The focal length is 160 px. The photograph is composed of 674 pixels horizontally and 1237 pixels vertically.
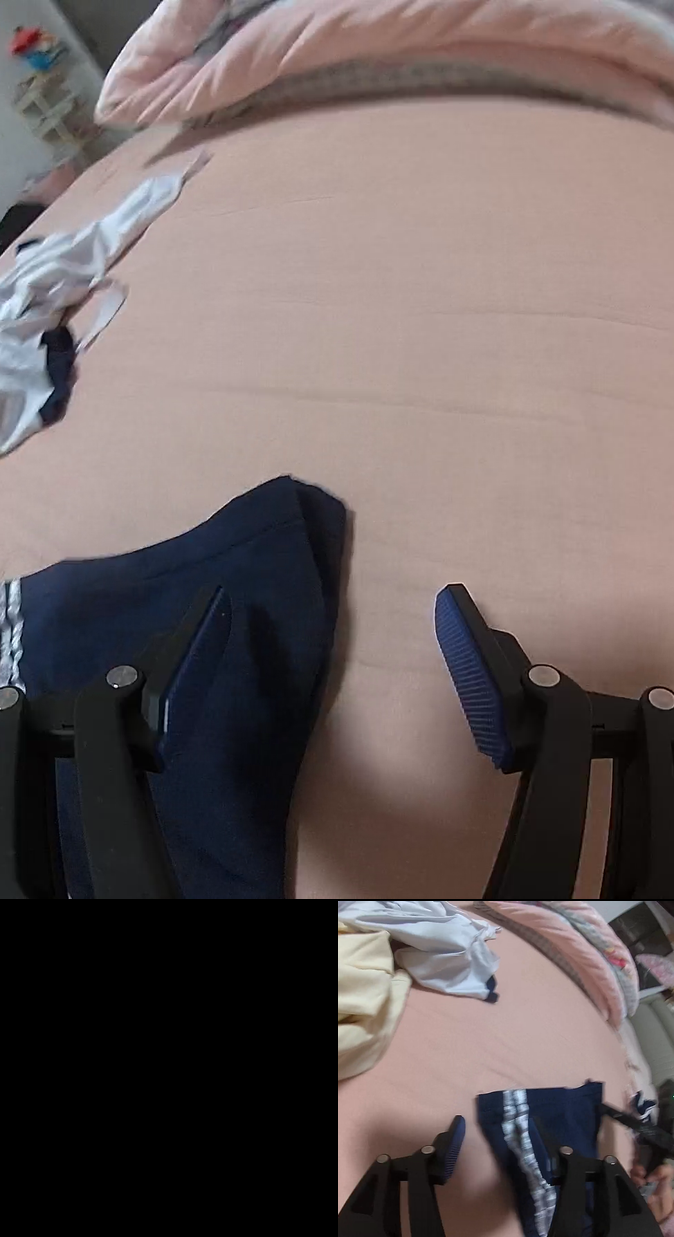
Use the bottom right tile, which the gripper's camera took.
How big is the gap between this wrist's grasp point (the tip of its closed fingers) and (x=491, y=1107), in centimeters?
1.5

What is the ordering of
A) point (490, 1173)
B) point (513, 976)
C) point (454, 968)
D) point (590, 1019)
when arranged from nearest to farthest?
point (490, 1173) < point (454, 968) < point (513, 976) < point (590, 1019)

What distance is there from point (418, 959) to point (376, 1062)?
0.125 m

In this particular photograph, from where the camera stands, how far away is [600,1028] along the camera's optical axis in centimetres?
51.3

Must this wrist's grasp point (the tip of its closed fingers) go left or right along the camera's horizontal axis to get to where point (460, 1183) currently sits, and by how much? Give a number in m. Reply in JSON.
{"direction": "left", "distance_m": 0.028}

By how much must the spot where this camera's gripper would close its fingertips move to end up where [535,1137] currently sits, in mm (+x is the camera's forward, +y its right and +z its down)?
(-32, 28, 3)

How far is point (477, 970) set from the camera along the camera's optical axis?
0.190 meters

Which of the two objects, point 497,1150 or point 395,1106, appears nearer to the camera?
point 395,1106

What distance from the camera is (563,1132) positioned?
18.3cm

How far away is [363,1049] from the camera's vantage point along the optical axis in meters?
0.092

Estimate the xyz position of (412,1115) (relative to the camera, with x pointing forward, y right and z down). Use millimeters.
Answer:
(103, -71, 34)

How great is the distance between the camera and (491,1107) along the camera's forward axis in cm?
14.0

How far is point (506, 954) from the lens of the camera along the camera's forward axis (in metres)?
0.313

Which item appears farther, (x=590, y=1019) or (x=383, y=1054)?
(x=590, y=1019)

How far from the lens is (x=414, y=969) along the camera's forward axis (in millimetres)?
136

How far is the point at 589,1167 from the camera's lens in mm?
61

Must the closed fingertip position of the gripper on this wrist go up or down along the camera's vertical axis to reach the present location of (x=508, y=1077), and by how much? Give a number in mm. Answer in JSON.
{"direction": "up", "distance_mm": 33}

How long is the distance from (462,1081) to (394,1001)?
104 mm

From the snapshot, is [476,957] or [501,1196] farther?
[476,957]

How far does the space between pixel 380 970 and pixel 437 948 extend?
0.081 m

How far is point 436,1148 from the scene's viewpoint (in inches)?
2.79

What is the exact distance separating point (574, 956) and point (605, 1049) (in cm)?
38.9

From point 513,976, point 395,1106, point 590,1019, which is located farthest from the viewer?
point 590,1019

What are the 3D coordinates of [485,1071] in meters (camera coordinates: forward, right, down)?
(0.157, -0.021, 0.002)

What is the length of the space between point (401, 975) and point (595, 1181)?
0.776 ft

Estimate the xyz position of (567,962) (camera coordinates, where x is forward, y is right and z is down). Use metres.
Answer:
(0.547, 0.274, -0.465)

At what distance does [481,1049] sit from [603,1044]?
1.471ft
